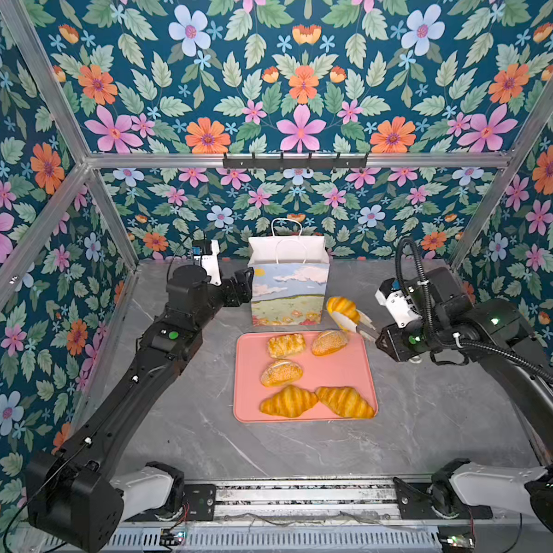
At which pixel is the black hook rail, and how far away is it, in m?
(282, 161), 0.923 m
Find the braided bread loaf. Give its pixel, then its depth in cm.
(279, 346), 96.3 cm
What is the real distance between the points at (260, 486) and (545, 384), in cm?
63.0
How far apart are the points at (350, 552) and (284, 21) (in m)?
1.119
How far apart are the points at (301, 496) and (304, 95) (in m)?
0.954
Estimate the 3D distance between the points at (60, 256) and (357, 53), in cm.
88.1
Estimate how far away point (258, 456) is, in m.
0.828
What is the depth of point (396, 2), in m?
0.686
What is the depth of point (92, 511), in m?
0.401
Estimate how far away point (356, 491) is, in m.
0.776
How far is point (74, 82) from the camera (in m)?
0.813
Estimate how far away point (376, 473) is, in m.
0.806
